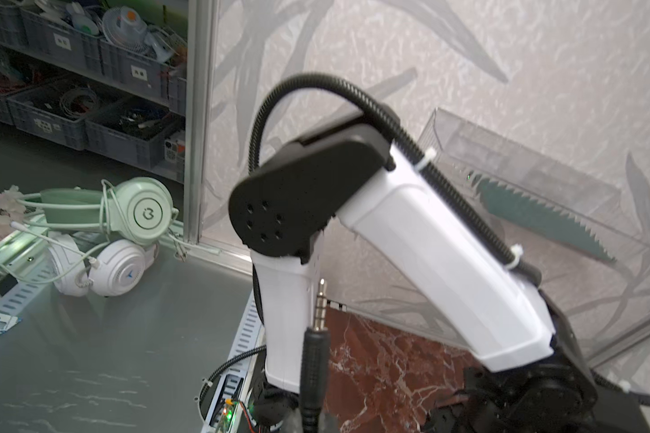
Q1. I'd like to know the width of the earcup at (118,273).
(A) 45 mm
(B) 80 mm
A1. (B)

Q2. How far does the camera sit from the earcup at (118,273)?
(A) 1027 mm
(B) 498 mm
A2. (B)

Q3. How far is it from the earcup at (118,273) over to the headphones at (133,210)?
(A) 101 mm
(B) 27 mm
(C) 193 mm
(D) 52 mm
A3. (A)

